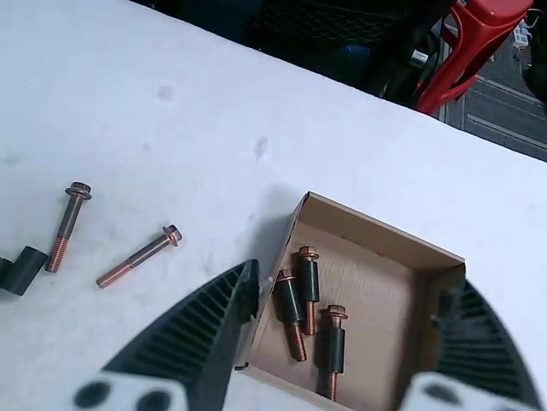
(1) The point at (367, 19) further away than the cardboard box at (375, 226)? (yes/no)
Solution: yes
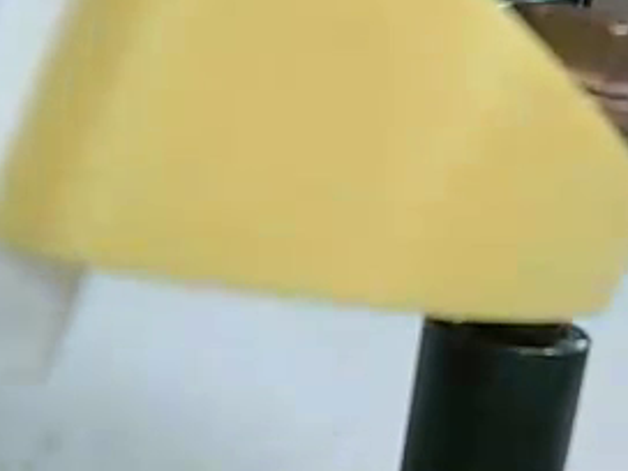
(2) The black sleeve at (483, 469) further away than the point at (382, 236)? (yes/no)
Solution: yes
